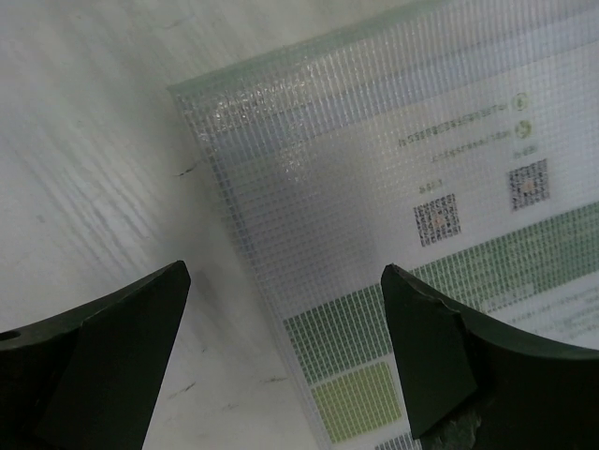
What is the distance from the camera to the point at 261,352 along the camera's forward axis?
0.17 metres

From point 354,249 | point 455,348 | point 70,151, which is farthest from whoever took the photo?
point 354,249

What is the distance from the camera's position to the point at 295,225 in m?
0.16

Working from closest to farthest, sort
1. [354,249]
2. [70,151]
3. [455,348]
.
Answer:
[455,348] < [70,151] < [354,249]

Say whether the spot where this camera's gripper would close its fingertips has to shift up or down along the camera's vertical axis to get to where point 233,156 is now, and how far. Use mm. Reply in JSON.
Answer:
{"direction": "up", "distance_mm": 46}

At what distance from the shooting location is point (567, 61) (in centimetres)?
15.6

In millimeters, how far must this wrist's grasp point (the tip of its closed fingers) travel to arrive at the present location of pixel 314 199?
33

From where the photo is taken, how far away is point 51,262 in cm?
14.7

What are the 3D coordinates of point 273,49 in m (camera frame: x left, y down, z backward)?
(0.010, -0.068, -0.138)

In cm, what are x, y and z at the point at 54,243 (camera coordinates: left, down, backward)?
(9.8, 0.5, -14.5)

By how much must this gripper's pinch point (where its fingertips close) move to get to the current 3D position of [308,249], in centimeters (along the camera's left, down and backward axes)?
(-1.0, -0.8, -1.2)

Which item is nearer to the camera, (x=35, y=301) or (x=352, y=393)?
(x=35, y=301)

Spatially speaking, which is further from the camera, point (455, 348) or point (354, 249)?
point (354, 249)

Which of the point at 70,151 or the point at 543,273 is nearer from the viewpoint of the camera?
the point at 70,151

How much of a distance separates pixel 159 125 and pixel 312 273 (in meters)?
0.09

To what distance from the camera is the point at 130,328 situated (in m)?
0.10

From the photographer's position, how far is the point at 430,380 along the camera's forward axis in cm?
9.6

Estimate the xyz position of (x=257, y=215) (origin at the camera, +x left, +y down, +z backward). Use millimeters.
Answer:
(18, -6, -154)

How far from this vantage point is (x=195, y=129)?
0.463 ft

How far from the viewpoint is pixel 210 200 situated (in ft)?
0.49

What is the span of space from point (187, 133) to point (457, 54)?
113mm

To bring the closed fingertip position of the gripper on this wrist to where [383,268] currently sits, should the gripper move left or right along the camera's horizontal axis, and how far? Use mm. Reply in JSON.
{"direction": "right", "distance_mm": 45}

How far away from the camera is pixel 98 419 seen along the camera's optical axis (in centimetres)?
8.5

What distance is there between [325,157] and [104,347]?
0.342 feet

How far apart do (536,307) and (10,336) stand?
0.705ft

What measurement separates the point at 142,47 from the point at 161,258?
0.08m

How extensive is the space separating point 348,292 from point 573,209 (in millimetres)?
117
